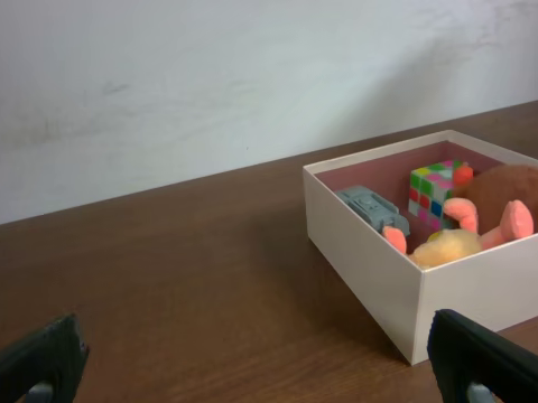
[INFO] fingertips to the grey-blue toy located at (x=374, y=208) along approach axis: 23 cm
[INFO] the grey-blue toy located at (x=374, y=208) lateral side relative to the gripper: right
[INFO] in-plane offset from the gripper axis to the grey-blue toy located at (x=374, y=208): right 11 cm, down 8 cm
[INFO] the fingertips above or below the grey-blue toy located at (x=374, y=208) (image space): below
